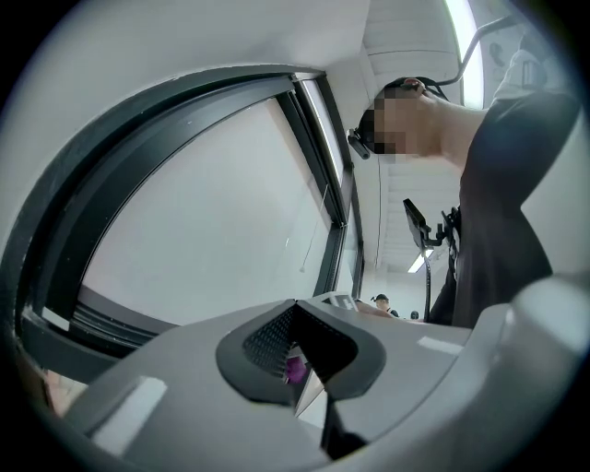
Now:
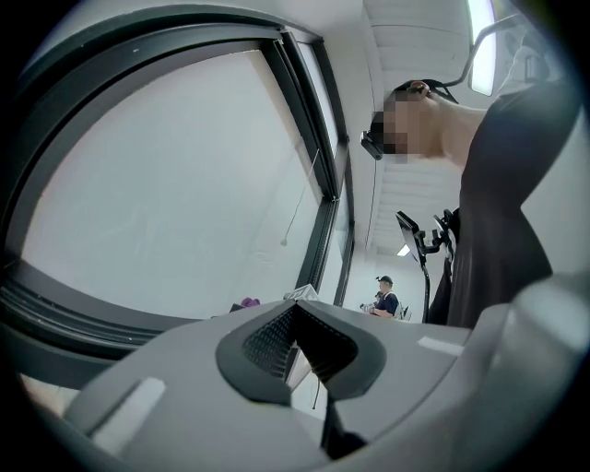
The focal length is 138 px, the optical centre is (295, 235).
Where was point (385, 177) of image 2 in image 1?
[390, 197]
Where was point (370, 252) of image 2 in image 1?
[380, 270]
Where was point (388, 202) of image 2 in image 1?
[395, 220]
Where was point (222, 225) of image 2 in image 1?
[254, 257]
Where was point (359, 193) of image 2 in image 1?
[365, 213]
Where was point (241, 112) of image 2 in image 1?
[266, 162]
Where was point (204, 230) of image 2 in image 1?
[242, 261]
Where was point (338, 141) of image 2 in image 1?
[344, 168]
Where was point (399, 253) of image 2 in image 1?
[410, 270]
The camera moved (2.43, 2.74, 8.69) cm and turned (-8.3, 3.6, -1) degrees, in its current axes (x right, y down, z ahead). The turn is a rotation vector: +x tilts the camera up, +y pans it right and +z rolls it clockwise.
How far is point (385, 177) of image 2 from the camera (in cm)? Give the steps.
In image 1: (390, 197)
Lens distortion: too large to triangulate
Depth by eye ≈ 198.2 cm
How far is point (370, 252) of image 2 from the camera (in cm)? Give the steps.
In image 1: (380, 270)
Lens distortion: too large to triangulate
Depth by eye ≈ 388.2 cm
